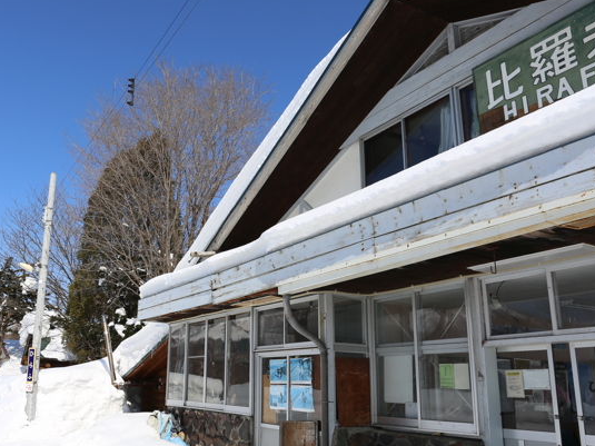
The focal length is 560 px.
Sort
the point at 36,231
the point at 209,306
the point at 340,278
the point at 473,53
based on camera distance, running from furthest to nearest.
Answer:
the point at 36,231 → the point at 209,306 → the point at 473,53 → the point at 340,278

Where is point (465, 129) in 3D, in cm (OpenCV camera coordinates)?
(231, -131, 851)

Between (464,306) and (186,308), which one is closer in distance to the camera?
(464,306)

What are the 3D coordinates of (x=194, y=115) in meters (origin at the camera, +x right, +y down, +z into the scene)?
(-4.35, -4.45, 23.04)

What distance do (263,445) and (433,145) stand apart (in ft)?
18.7

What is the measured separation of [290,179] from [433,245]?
5.22 metres

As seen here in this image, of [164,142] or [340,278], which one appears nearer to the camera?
[340,278]

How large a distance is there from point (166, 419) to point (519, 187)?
9682mm

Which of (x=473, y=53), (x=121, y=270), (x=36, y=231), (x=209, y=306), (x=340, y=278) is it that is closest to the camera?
(x=340, y=278)

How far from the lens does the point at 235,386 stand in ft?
34.6

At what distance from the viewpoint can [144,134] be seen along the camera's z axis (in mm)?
22936

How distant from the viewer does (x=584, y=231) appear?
556 centimetres

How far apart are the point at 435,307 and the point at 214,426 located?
206 inches

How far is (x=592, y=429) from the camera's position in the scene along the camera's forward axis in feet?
21.5

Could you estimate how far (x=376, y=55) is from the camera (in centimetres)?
902

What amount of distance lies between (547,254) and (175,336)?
343 inches

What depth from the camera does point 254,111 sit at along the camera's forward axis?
78.7 feet

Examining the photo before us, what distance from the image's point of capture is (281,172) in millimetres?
10516

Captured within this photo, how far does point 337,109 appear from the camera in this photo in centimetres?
971

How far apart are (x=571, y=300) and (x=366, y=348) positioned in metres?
2.92

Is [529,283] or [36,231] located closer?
[529,283]

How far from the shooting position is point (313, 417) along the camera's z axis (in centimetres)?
859

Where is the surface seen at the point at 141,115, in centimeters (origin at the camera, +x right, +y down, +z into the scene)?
(-667, -459, 2334)
